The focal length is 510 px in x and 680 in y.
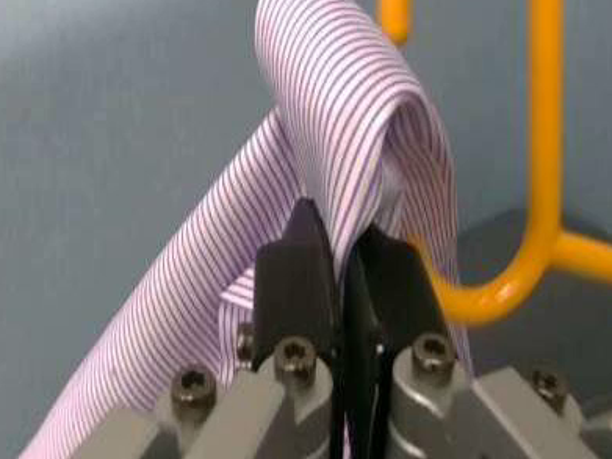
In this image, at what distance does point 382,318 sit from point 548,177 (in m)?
0.093

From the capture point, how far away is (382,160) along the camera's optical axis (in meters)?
0.124

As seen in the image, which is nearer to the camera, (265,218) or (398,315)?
(398,315)

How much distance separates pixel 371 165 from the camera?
11.9 centimetres

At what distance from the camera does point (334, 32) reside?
0.135 m

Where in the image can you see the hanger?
[543, 93]

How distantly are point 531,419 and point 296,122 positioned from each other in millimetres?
86

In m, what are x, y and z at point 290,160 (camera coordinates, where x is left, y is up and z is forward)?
(0.005, 0.016, 0.156)

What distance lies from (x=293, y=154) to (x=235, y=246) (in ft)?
0.096

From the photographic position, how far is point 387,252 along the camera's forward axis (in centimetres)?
12.0

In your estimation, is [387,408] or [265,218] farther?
[265,218]

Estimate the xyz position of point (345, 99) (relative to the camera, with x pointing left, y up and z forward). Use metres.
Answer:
(-0.009, 0.024, 0.125)

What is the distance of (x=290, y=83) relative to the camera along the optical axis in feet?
0.457

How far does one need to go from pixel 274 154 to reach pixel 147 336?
0.064 m

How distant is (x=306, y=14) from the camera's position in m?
0.141

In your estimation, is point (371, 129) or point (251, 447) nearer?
point (251, 447)

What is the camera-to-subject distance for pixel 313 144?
5.26 inches

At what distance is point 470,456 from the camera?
0.276ft
